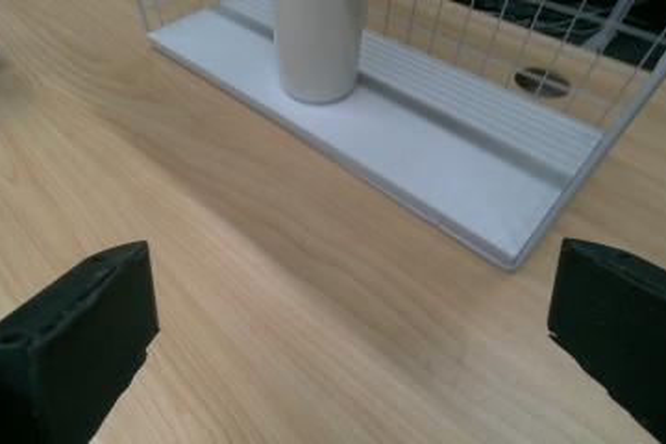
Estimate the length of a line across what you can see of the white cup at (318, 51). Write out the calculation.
Physical span ≈ 6.1 cm
Edges: (278, 51), (359, 51)
Apparent span = 359 - 278 = 81 px
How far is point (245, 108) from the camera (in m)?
0.348
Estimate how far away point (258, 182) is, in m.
0.294
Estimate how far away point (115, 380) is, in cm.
7.0
